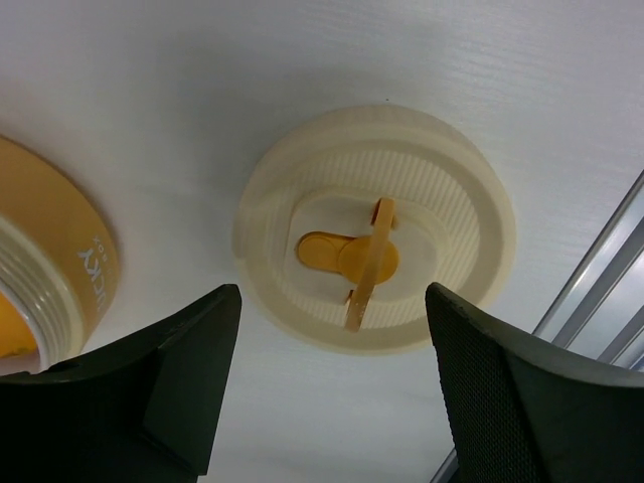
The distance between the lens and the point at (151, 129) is 15.3 cm.
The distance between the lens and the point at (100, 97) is 14.6 cm.
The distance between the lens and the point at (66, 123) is 15.3 cm.
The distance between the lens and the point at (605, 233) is 17.0 cm.
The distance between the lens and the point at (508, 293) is 19.1 cm.
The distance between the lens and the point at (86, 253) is 15.7 cm.
